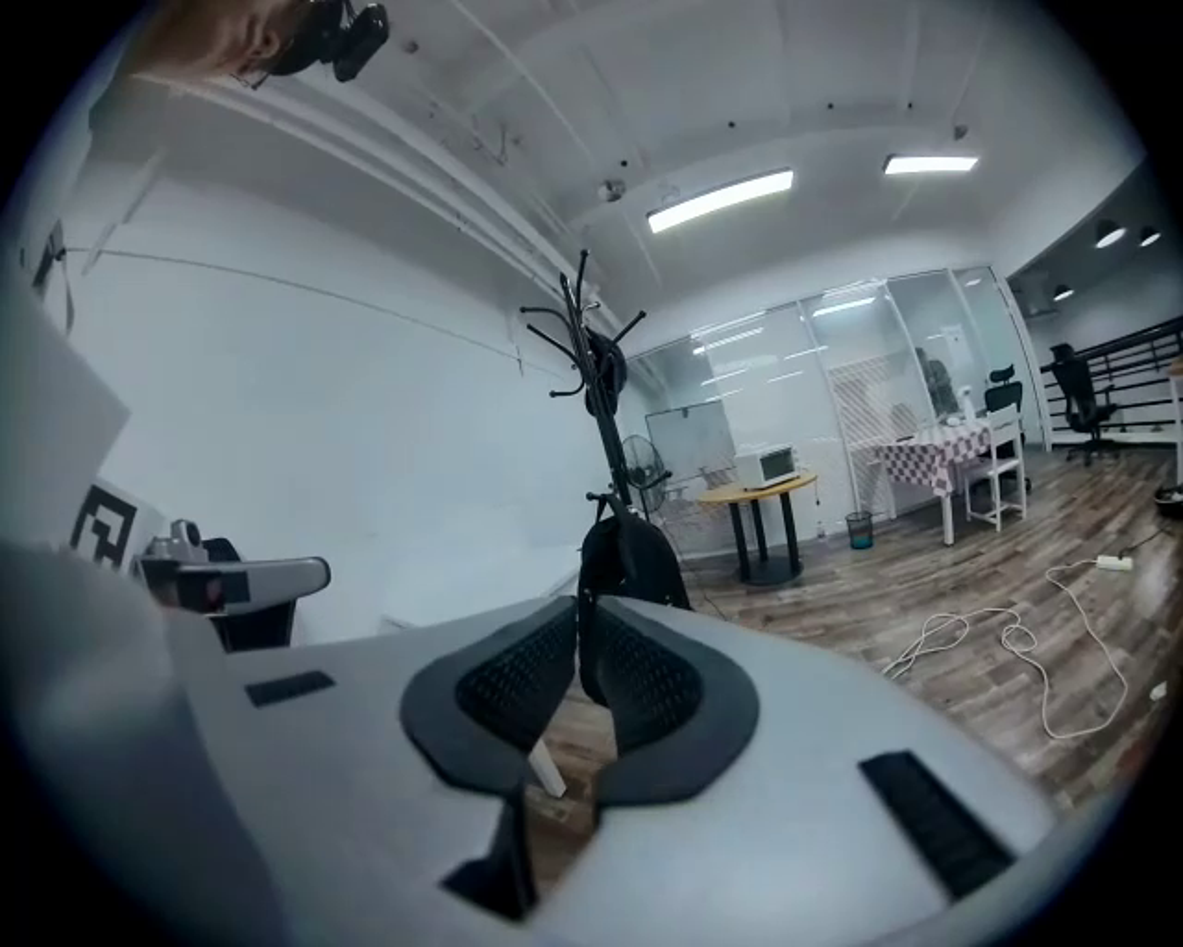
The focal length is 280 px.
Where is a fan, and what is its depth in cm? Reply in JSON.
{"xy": [647, 472], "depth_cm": 288.6}
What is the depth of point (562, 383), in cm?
268.4
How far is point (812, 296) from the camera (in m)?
2.18
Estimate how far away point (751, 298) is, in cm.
246.6
